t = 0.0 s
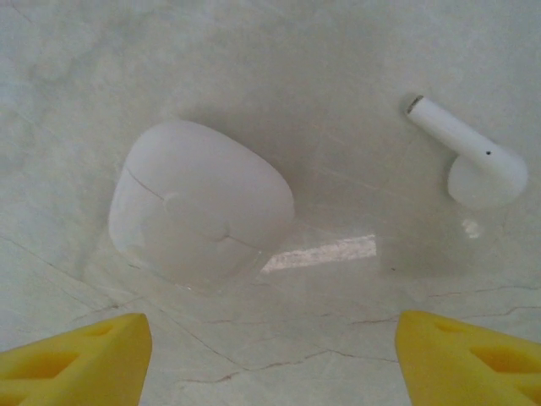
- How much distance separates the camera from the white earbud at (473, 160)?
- 7.8 cm
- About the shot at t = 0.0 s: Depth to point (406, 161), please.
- 8.8 cm
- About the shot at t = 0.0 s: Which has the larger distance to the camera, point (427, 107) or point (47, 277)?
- point (47, 277)
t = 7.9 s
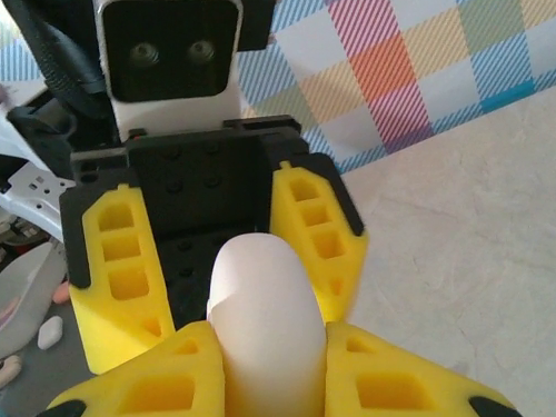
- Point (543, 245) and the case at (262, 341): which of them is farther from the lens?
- point (543, 245)
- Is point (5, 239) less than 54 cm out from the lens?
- no
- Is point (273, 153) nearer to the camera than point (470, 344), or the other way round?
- point (273, 153)
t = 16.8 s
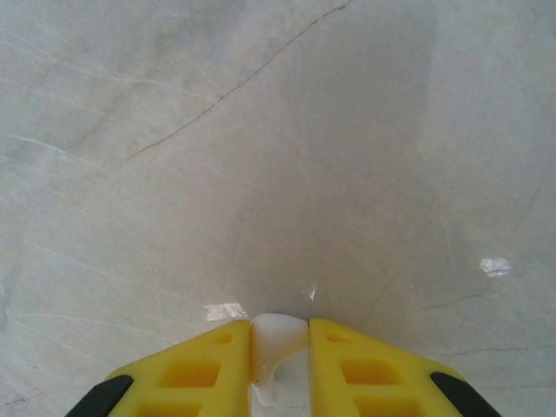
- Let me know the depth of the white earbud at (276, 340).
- 9.2 cm
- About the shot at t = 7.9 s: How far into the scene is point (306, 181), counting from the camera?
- 16.0 cm
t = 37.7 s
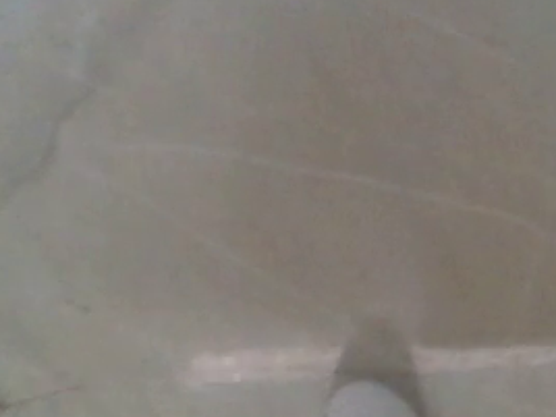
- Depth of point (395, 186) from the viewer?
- 9.9 cm
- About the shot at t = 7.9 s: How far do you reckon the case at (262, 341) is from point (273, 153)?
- 10.2 cm
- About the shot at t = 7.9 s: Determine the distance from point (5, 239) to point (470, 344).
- 129.9 cm
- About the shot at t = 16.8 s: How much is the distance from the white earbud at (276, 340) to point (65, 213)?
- 7.1 cm
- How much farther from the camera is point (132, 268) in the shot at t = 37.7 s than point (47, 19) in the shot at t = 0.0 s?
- 2.6 cm
